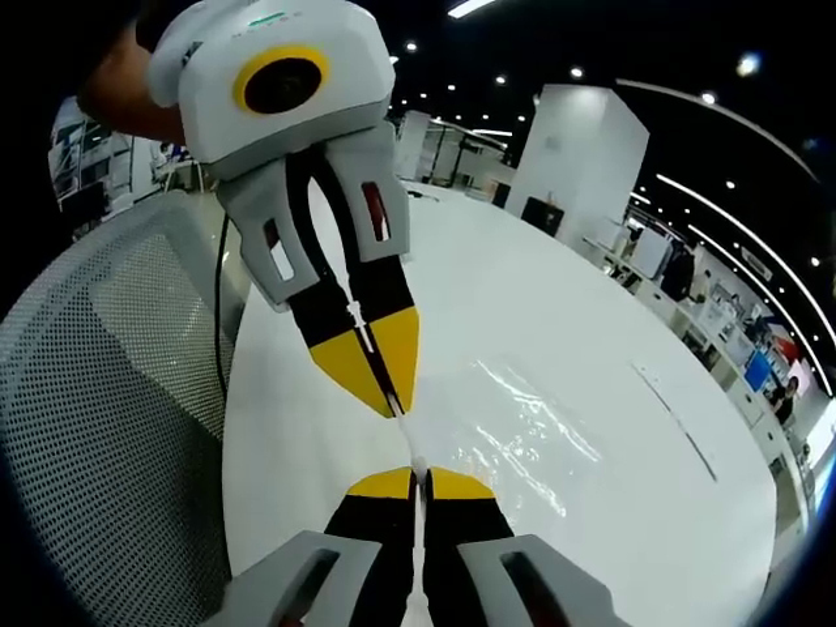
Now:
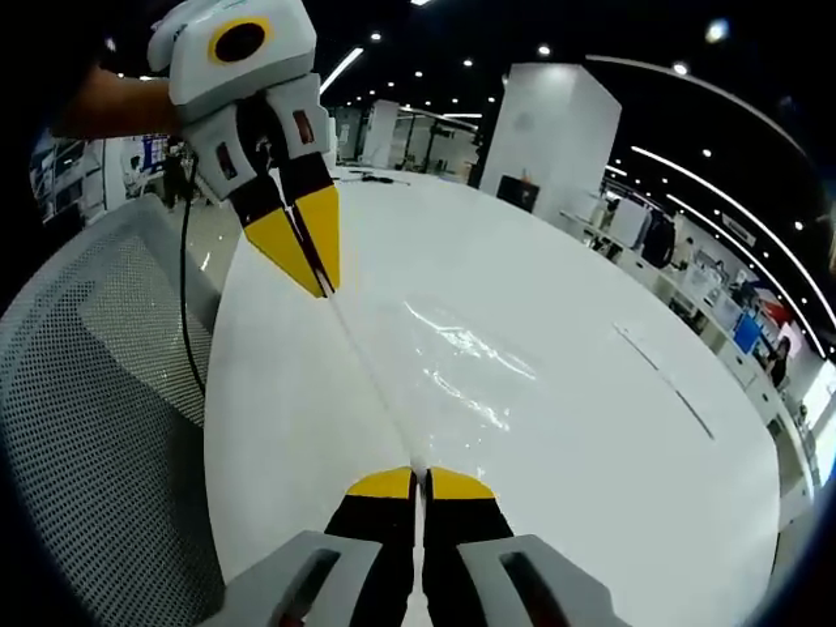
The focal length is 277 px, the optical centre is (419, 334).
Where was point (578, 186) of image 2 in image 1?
[601, 212]
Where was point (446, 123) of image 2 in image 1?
[474, 139]
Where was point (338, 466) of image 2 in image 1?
hidden
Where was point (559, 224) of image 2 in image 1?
[581, 250]
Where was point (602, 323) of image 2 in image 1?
[621, 361]
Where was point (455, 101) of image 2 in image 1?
[485, 117]
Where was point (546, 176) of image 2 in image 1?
[571, 201]
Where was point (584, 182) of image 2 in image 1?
[608, 208]
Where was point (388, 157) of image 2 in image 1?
[416, 168]
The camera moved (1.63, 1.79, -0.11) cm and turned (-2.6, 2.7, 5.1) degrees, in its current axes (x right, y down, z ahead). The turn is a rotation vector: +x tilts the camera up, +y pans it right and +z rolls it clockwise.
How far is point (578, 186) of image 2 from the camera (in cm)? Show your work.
Same point in image 1: (601, 212)
Lens distortion: too large to triangulate
Estimated depth ≈ 214.3 cm
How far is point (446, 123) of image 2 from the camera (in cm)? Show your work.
Same point in image 1: (474, 139)
Lens distortion: too large to triangulate
Estimated depth ≈ 463.6 cm
